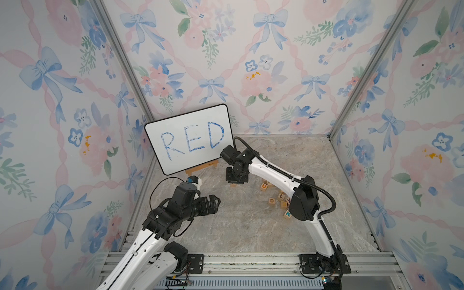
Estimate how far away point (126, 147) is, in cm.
90.1
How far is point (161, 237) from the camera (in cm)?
47.2
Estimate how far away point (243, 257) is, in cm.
78.8
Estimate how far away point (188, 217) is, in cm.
59.3
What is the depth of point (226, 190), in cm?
98.0
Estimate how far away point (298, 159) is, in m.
1.12
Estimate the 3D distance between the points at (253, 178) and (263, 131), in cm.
37.9
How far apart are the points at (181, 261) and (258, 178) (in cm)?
56.0
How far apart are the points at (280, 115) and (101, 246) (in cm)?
112.4
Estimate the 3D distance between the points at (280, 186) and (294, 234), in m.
0.39
